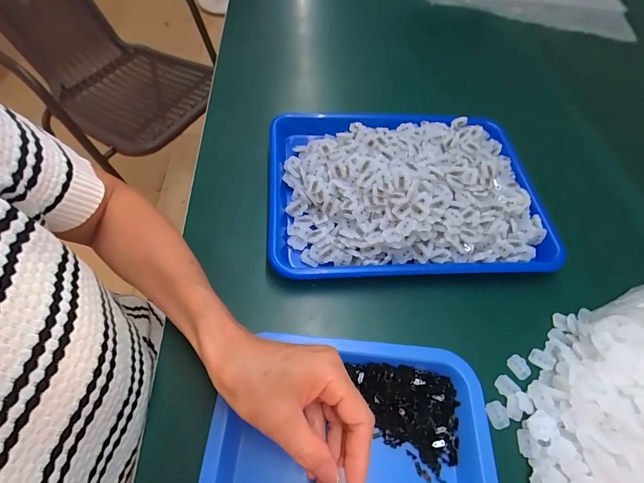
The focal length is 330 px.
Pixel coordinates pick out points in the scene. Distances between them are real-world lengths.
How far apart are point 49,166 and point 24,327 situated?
124mm

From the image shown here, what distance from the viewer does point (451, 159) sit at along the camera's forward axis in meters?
0.410

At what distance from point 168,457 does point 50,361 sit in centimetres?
13.5

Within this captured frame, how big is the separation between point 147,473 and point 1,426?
0.130m

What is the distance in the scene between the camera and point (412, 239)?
35.3cm

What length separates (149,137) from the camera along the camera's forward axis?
91.0 cm

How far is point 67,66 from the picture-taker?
95.9 cm

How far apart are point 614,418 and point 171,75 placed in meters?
1.291

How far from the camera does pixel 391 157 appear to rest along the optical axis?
0.398 metres

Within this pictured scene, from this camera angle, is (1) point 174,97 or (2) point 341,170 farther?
(1) point 174,97

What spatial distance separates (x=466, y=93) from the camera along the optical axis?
1.022 m

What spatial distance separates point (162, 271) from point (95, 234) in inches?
3.99

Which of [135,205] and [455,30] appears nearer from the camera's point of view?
[135,205]

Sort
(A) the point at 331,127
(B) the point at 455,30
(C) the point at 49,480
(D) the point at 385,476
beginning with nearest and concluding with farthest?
(C) the point at 49,480, (D) the point at 385,476, (A) the point at 331,127, (B) the point at 455,30

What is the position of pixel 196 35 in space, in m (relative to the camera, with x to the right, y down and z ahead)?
(-0.700, -1.150, 1.833)

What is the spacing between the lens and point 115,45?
40.85 inches

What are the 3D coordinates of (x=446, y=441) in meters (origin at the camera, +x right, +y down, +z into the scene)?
(0.107, 0.171, 0.282)

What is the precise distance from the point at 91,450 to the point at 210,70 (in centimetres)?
108.0

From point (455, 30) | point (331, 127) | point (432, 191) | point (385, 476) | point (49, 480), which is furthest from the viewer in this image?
point (455, 30)

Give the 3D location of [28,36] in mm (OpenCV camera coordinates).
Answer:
(-787, -550, 882)

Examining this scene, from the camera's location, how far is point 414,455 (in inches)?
10.97

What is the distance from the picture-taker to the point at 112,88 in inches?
39.85

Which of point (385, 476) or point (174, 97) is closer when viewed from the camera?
point (385, 476)
